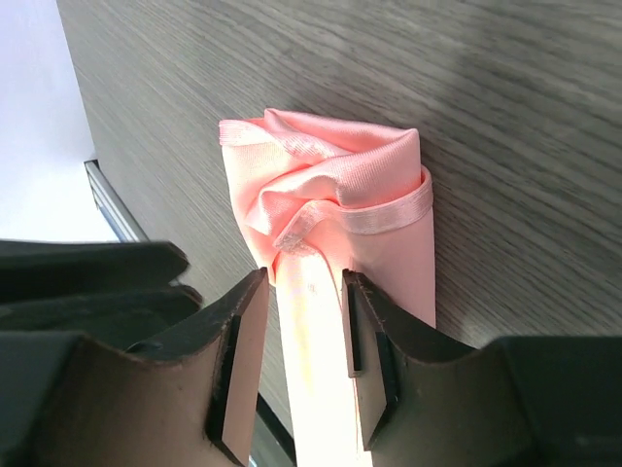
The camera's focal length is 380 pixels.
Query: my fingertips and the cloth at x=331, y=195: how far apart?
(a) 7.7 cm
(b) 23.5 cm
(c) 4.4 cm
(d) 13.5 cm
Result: (c) 4.4 cm
